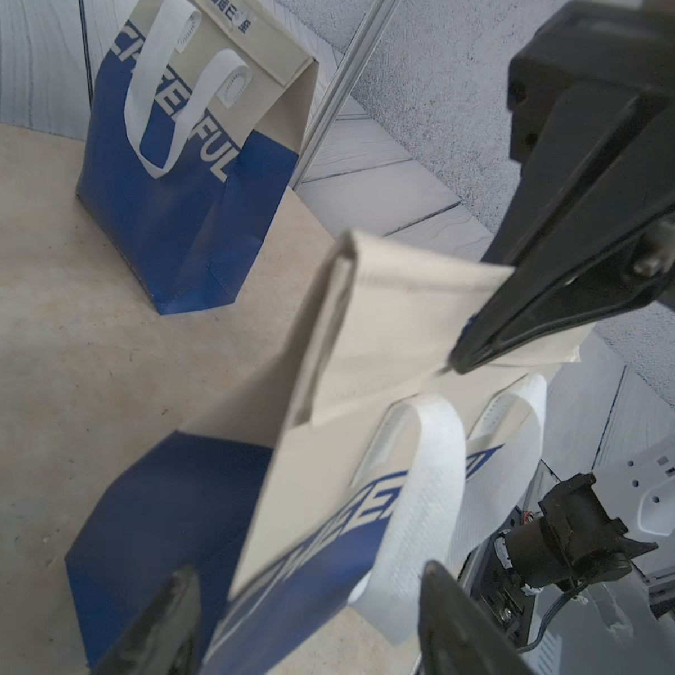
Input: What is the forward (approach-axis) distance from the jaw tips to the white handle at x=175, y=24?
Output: Approximately 33.6 cm.
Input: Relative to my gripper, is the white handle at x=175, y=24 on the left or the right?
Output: Left.
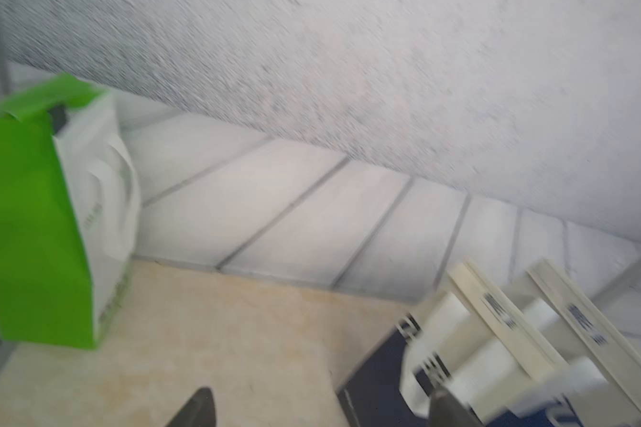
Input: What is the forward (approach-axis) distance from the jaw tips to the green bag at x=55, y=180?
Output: Approximately 18.8 cm.
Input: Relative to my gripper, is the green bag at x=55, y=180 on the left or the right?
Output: Left.
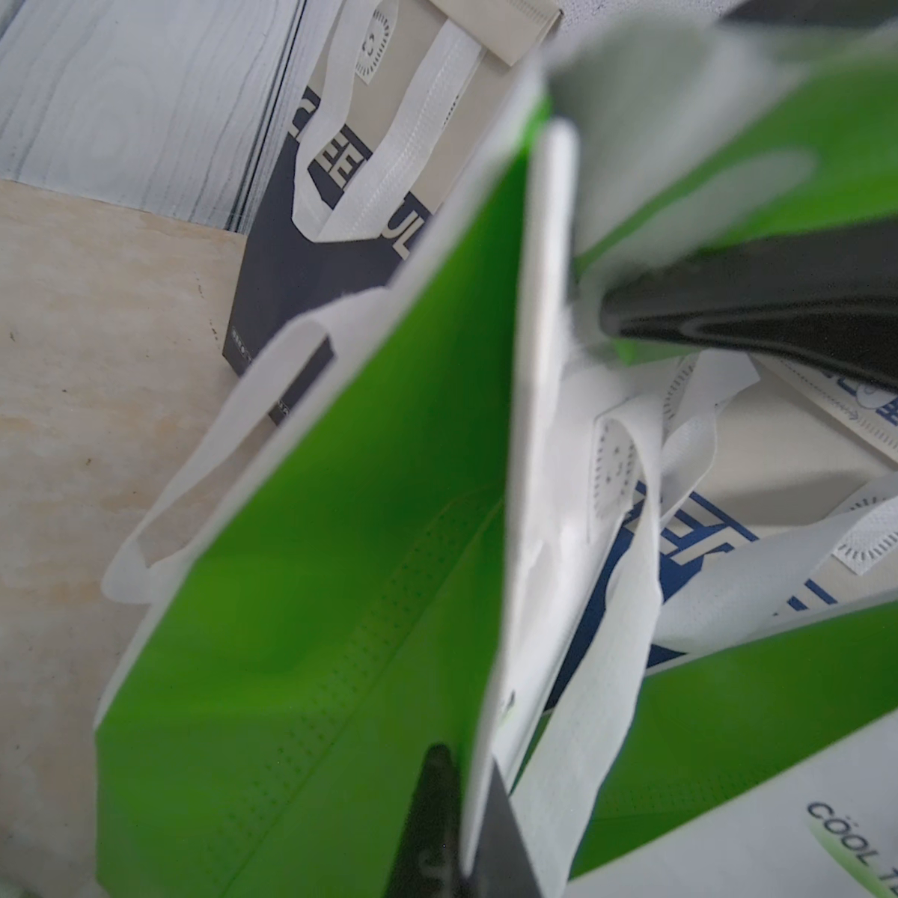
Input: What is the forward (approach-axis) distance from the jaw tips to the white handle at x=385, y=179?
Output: Approximately 21.1 cm.
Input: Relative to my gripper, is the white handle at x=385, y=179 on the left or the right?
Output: Left.
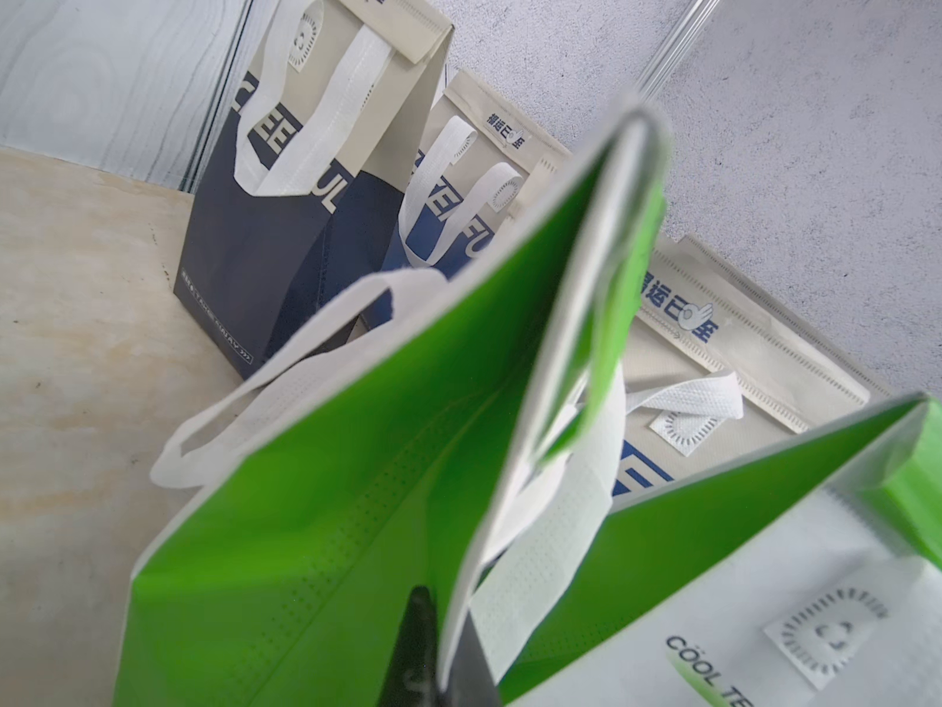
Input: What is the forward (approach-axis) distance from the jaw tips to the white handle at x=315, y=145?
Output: Approximately 19.8 cm.
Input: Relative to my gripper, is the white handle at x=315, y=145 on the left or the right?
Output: Left.
